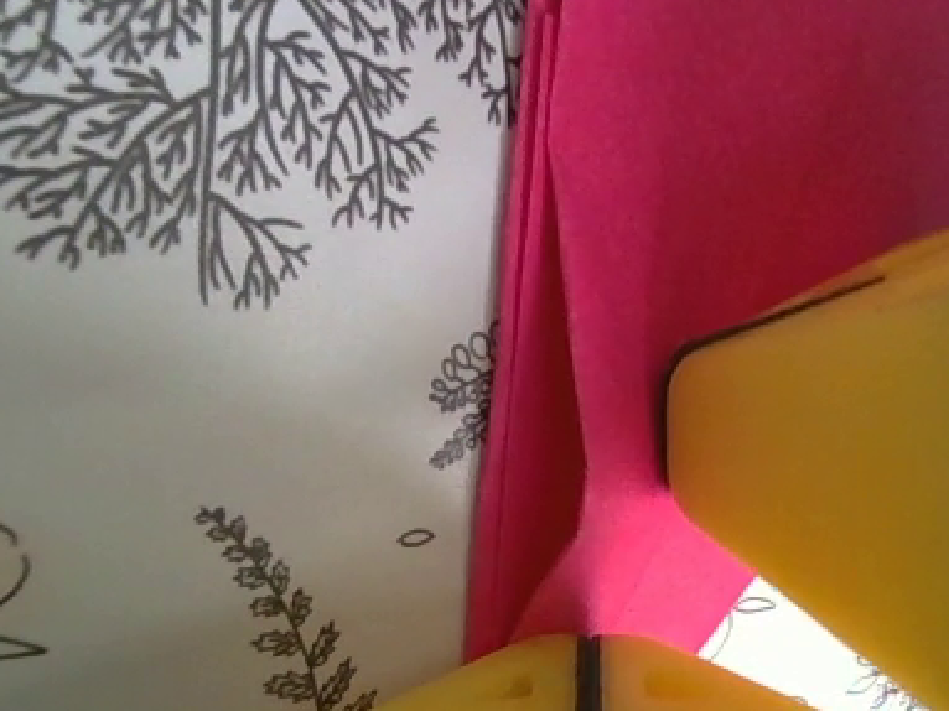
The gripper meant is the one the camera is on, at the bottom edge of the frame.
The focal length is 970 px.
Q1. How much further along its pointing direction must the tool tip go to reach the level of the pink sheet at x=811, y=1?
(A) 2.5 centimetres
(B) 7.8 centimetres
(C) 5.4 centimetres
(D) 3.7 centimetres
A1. (D)

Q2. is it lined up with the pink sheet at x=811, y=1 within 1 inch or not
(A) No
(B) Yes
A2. (A)

